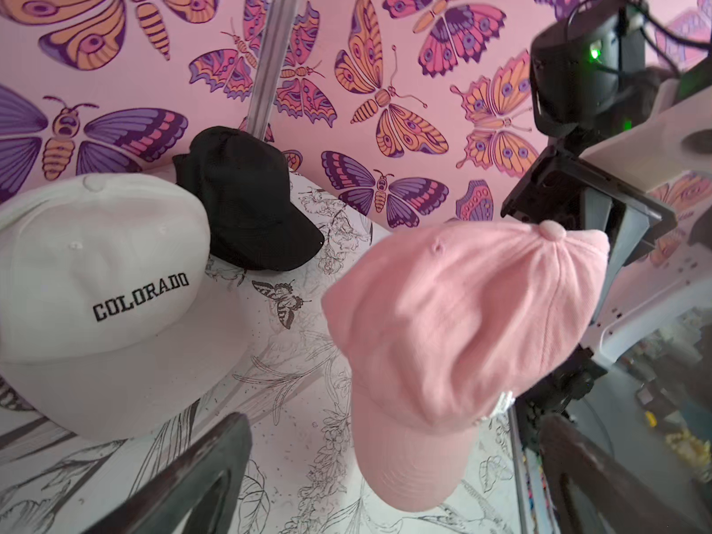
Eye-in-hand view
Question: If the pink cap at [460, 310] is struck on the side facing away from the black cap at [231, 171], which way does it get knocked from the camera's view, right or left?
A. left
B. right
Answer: A. left

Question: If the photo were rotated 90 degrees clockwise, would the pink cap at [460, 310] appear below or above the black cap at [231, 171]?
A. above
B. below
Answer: B. below

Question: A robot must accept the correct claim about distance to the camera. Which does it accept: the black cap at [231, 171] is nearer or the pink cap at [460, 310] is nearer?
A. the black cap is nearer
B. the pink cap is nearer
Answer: B. the pink cap is nearer

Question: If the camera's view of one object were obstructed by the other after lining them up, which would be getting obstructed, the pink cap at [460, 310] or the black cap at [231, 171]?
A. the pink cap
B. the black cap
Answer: B. the black cap

